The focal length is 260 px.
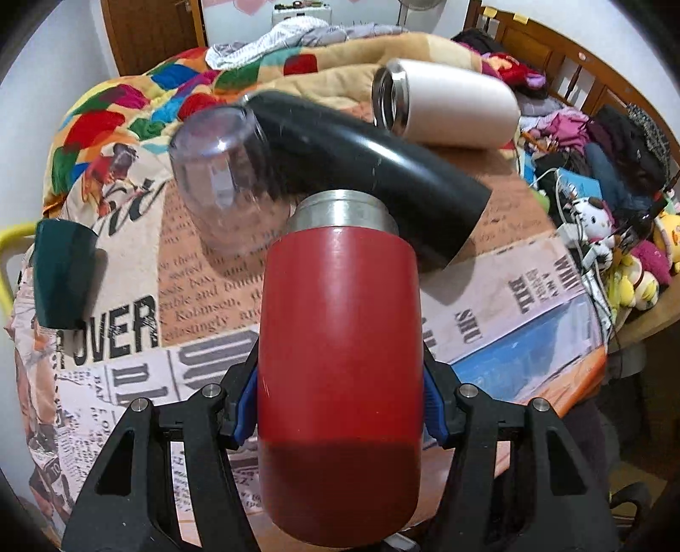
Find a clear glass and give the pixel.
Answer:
(217, 178)

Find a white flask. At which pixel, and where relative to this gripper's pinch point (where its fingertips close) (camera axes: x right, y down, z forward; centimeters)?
(446, 102), offset (8.6, -17.3, 3.4)

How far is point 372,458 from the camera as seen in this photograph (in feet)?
0.198

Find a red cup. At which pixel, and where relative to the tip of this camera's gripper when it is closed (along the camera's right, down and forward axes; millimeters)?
(340, 361), offset (0, -11, -62)

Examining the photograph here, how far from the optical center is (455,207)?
0.125 m

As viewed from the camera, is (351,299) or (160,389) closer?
(351,299)

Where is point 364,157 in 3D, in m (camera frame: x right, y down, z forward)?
(0.013, -0.066, 0.138)

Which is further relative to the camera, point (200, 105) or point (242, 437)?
point (200, 105)

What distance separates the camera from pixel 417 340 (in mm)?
85

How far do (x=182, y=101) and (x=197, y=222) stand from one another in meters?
0.544

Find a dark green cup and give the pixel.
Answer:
(60, 272)

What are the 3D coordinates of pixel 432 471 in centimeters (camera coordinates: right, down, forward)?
(5.5, 11.9, 11.5)

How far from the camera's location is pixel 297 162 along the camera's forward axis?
16.1 cm

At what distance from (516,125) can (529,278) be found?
6.06 inches

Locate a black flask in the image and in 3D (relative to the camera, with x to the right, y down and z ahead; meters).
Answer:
(366,166), at (0.014, -0.060, 0.138)

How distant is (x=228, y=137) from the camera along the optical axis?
111 millimetres

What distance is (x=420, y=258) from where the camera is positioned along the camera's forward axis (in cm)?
17.4

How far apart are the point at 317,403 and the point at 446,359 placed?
0.109m

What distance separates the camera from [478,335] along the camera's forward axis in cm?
15.2

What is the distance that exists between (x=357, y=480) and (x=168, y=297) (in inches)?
6.49

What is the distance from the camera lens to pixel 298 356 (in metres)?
0.070

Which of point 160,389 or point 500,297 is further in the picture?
point 500,297
